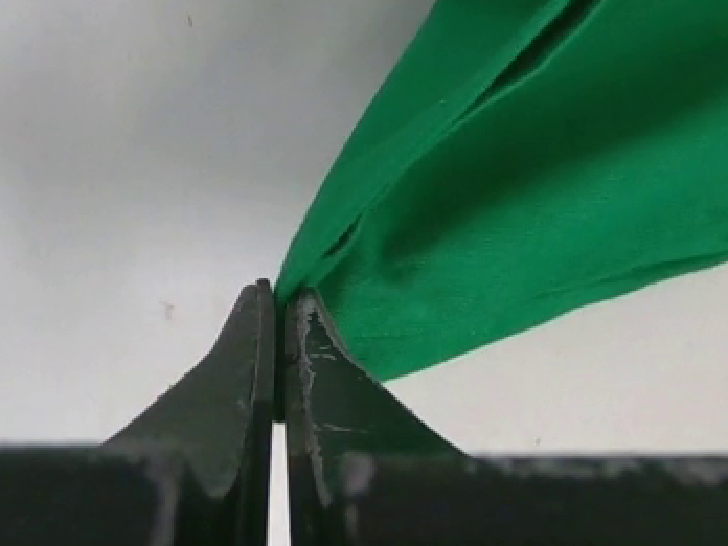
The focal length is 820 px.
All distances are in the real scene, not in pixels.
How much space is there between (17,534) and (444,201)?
0.609 ft

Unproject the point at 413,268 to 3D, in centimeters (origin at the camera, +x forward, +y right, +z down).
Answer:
(21.3, 1.2, -0.1)

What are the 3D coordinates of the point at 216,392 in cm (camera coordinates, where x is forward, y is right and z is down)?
(9.5, -1.7, 1.4)

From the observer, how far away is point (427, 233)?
21.2 cm

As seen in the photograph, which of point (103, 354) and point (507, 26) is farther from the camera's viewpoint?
point (103, 354)

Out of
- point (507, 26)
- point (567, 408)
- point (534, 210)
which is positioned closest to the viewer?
point (507, 26)

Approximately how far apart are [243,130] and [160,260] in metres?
0.042

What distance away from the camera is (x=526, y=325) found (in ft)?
0.800

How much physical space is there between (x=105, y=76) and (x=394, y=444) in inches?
6.07

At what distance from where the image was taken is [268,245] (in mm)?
224

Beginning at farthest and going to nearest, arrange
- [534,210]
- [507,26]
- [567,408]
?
[567,408], [534,210], [507,26]

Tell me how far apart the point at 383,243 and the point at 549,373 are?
7.7cm

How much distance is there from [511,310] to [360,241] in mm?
57

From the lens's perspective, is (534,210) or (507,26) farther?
(534,210)

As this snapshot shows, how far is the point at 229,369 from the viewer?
10.3cm

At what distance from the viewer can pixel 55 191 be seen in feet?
0.681

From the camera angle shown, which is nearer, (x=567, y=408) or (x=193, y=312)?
(x=193, y=312)

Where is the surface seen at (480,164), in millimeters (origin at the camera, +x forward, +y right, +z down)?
(212, 29, -28)

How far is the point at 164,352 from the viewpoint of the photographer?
22.7cm

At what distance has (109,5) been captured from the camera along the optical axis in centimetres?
19.7

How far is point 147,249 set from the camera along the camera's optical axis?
0.217m

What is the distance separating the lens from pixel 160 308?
0.731ft
